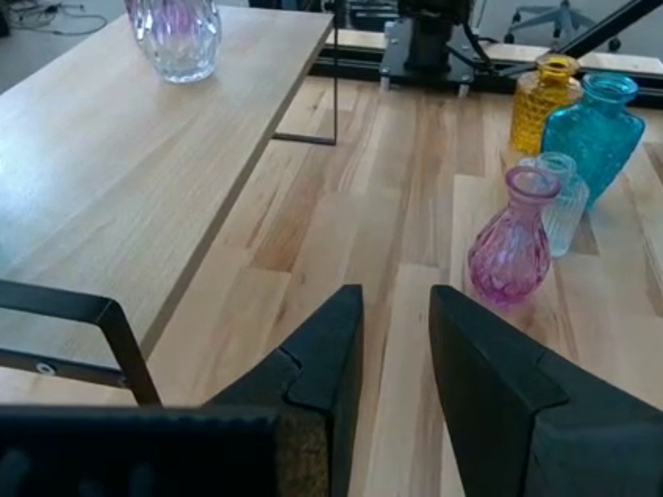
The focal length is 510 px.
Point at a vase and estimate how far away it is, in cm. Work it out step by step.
Position in the image: (594, 132)
Opposite edges: (568, 107), (628, 157)
Size in the image = sqrt((628 - 568)^2 + (157 - 107)^2) = 78 px
Real size: about 7.1 cm
Distance from the camera = focal length * real size / size in the image = 510 * 7.1 / 78 = 46.4 cm
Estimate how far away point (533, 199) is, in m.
0.34
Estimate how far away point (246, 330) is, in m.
0.38
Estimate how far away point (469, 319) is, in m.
0.09
